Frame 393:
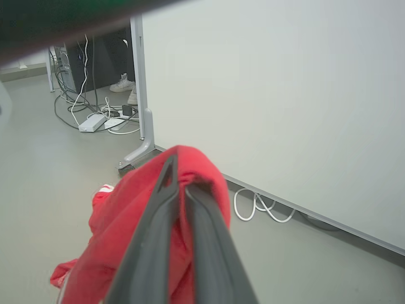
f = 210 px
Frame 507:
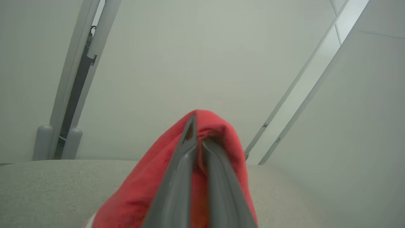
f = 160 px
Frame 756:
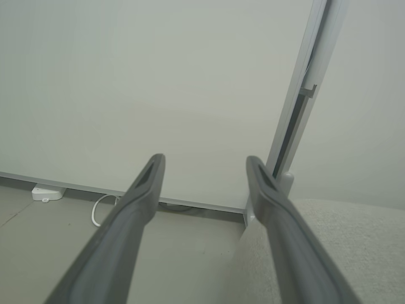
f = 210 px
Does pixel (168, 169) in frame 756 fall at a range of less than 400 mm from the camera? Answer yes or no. no
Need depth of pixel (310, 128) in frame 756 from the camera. About 560 mm.
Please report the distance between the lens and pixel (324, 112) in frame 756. That's 537 mm.
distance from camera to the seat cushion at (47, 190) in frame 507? That's 233 mm.
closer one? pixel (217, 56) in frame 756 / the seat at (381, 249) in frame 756 The seat at (381, 249) in frame 756, it seems.
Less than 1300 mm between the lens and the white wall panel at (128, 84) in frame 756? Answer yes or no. yes
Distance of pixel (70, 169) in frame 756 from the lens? 672 mm, roughly.
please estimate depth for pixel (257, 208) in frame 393 It's 756 mm away.
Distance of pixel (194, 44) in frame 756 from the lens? Around 493 mm.
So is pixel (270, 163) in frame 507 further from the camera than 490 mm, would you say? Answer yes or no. yes
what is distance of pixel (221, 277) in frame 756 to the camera Approximately 556 mm.
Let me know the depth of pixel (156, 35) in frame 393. It's roughly 673 mm from the lens.
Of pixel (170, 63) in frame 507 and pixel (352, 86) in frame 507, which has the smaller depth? Pixel (170, 63) in frame 507 sits closer.
